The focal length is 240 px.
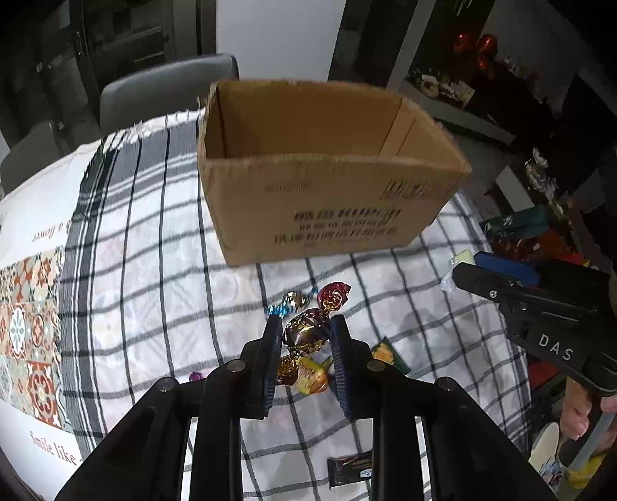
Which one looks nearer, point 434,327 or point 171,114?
point 434,327

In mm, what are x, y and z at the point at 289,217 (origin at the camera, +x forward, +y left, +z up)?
(188, 13, 36)

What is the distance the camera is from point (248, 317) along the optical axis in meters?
0.240

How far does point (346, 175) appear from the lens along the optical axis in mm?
154

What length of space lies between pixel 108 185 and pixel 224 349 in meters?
0.347

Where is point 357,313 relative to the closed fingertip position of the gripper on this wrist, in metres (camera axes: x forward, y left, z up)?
(0.127, -0.058, -0.023)

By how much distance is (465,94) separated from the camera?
151.7 cm

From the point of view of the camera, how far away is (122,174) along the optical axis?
30.0cm

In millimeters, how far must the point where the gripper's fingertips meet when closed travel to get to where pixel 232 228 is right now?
104

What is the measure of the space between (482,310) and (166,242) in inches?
17.92

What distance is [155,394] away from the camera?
0.201ft

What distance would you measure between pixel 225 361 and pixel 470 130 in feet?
10.286

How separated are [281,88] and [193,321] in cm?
26.8

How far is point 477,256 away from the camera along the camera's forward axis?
0.150 meters

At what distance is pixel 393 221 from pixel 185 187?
0.282m

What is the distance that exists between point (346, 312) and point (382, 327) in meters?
0.047

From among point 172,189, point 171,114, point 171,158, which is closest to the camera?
point 172,189

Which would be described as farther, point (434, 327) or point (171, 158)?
point (171, 158)

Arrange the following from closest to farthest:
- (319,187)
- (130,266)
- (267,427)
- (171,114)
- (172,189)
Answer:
(319,187), (267,427), (130,266), (172,189), (171,114)

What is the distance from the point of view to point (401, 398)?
63 mm

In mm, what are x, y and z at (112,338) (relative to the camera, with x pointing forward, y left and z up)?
(199, 228, -90)

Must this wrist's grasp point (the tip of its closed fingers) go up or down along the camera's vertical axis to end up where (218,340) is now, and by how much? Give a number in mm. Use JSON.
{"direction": "down", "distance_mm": 46}

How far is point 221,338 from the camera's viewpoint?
8.86 inches

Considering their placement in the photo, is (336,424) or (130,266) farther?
(130,266)

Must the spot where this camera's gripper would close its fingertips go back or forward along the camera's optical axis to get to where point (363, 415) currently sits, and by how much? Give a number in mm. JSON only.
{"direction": "back", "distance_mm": 63}

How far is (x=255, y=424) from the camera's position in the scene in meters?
0.192

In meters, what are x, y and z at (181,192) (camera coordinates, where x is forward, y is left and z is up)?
(0.297, 0.178, 0.100)
